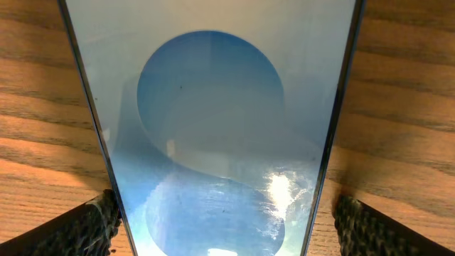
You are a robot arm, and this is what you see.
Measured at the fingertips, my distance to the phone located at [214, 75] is 6 cm.
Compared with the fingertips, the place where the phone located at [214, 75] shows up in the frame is higher.
